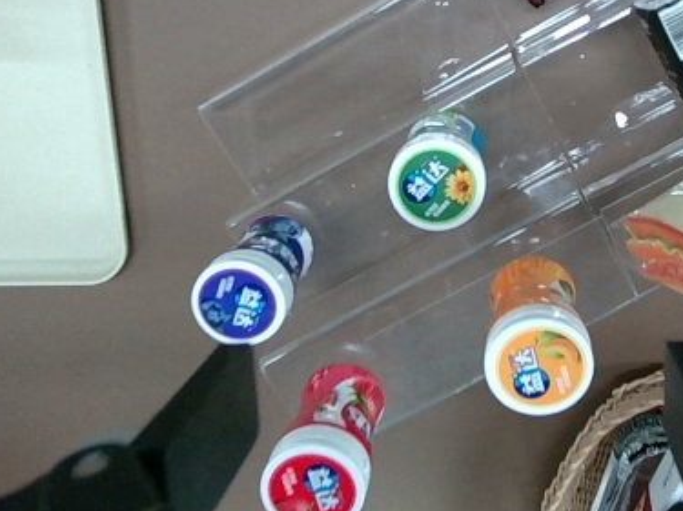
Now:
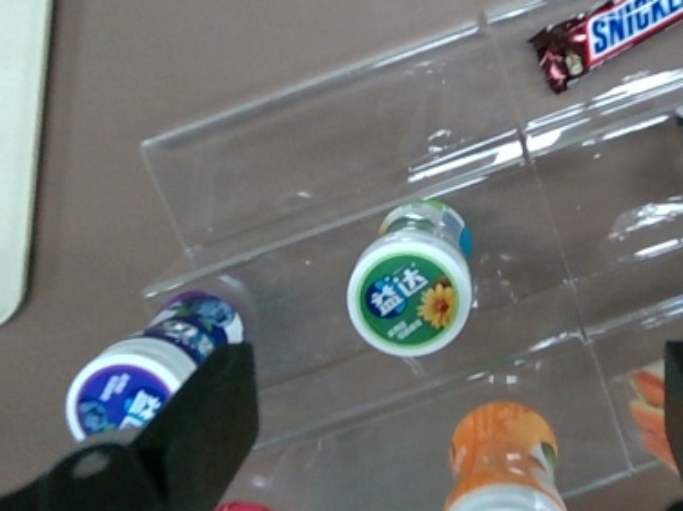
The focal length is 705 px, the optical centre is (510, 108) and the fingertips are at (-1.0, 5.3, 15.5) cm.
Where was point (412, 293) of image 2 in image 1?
[438, 180]
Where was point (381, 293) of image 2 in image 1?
[414, 184]
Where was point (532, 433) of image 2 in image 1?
[551, 275]
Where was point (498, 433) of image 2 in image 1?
[523, 278]
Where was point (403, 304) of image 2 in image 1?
[433, 189]
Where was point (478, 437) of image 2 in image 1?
[508, 283]
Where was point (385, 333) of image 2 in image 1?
[423, 214]
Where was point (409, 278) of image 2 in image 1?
[434, 169]
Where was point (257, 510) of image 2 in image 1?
[350, 367]
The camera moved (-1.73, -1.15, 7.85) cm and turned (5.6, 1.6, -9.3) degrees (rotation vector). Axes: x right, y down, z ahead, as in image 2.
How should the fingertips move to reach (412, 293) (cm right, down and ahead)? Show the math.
Match in image 1: (438, 180)
Lens distortion: small
With the camera's turn undone = (438, 180) rotated by (-5.6, -1.6, 9.3) degrees = (400, 236)
Disparity in y = 236 − 293 = -57 px
Pixels from centre = 236 − 108 = 128 px
Depth = (focal length × move down − pixels from centre × move ahead) ÷ disparity = (705 × (-1.15) − 128 × 7.85) ÷ (-57) = (-810.75 − 1004.8) ÷ (-57) = -1815.55 ÷ (-57) = 31.9 cm
Right of the camera = (x − centre x) × depth ÷ focal length = (412 − 510) × 31.9 ÷ 705 = -4.4 cm
Down from the camera = (y − centre y) × depth ÷ focal length = (293 − 108) × 31.9 ÷ 705 = 8.4 cm
Offset = (right, down, depth) − fingertips = (-4.4, 8.4, 31.9) − (-1.0, 5.3, 15.5) = (-3.4, 3.1, 16.4) cm
Would closing now pinch that exact spot? no
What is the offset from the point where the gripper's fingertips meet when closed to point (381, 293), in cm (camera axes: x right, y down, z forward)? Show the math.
Match in image 1: (414, 184)
Lens distortion: small
With the camera's turn undone = (414, 184) rotated by (-5.6, -1.6, 9.3) degrees = (376, 236)
Disparity in y = 236 − 293 = -57 px
Pixels from centre = 236 − 108 = 128 px
Depth = (focal length × move down − pixels from centre × move ahead) ÷ disparity = (705 × (-1.15) − 128 × 7.85) ÷ (-57) = (-810.75 − 1004.8) ÷ (-57) = -1815.55 ÷ (-57) = 31.9 cm
Right of the camera = (x − centre x) × depth ÷ focal length = (381 − 510) × 31.9 ÷ 705 = -5.8 cm
Down from the camera = (y − centre y) × depth ÷ focal length = (293 − 108) × 31.9 ÷ 705 = 8.4 cm
Offset = (right, down, depth) − fingertips = (-5.8, 8.4, 31.9) − (-1.0, 5.3, 15.5) = (-4.8, 3.1, 16.4) cm
Would closing now pinch that exact spot? no
